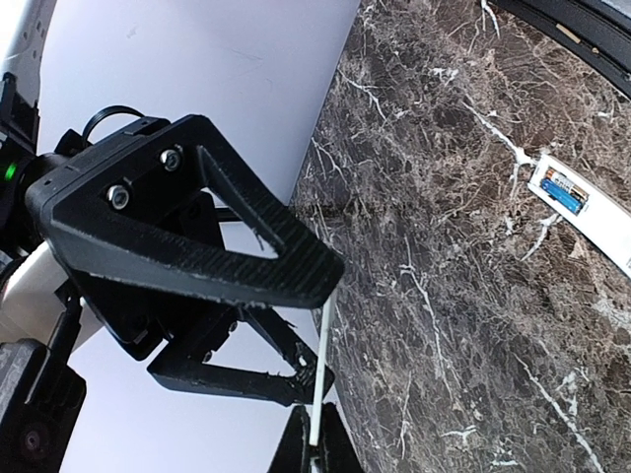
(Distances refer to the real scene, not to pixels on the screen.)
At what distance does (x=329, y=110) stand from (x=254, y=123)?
0.632ft

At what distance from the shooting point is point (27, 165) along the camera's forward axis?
0.506 ft

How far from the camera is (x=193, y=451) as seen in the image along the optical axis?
21.78 inches

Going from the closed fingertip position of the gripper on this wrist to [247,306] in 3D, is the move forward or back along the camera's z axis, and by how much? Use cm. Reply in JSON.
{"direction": "forward", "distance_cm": 5.8}

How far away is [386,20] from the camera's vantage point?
0.436m

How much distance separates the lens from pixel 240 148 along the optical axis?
77.9cm

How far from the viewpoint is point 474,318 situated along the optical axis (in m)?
0.341

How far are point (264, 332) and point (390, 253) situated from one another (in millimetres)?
372

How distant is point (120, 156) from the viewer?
0.293ft

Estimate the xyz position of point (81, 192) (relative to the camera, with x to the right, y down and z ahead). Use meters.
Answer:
(-0.062, -0.012, 0.078)

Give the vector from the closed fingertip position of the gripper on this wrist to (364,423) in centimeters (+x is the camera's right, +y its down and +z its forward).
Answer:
(10.6, 29.8, 47.9)

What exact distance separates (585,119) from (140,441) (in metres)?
0.826

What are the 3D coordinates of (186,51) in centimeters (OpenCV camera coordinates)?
(-23.1, -35.7, 55.3)

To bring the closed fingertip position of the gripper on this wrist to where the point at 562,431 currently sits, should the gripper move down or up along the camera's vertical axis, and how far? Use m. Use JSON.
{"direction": "down", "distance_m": 0.130}

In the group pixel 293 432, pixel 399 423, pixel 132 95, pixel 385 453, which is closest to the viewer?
pixel 293 432

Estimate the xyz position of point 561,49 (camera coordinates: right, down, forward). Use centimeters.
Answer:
(22.6, -16.8, 20.9)

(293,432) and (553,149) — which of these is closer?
(293,432)

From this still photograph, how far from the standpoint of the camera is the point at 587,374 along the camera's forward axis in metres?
0.208

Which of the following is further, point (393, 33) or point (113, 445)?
point (113, 445)

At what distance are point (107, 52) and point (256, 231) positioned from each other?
2.114ft

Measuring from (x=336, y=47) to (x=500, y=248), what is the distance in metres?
0.536

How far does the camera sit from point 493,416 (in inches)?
12.01

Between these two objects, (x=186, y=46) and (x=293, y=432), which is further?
(x=186, y=46)

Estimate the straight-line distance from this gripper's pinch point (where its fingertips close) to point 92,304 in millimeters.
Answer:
85

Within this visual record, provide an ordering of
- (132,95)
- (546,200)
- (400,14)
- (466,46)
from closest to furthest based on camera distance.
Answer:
(546,200) → (466,46) → (400,14) → (132,95)

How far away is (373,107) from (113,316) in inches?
19.21

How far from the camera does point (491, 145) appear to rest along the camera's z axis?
12.03 inches
